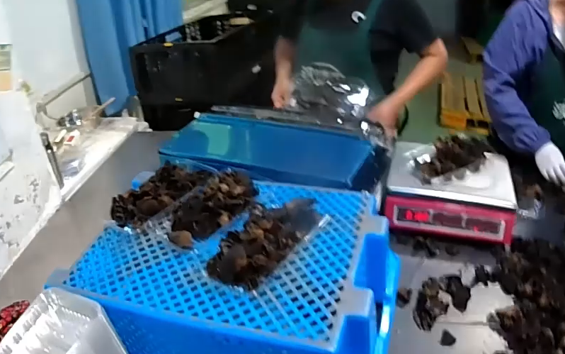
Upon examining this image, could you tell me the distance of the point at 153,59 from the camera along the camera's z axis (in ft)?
5.34

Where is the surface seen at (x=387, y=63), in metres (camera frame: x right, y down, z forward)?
(0.303, -0.342, 1.241)

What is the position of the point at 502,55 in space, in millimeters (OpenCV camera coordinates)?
(592, -359, 1065)

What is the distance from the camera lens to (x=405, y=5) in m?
1.17

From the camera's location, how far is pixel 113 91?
1836 millimetres

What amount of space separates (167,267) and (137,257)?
0.07 metres

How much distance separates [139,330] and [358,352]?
339mm

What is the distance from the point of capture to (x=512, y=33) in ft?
3.36

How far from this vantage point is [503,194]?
0.89 metres

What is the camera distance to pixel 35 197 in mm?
1068

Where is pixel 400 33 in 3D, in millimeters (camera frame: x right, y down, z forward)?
(336, -431, 1206)

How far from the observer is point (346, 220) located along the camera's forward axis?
2.365 ft

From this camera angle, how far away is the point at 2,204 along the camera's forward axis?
93.5 cm

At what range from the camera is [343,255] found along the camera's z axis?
65.7 cm
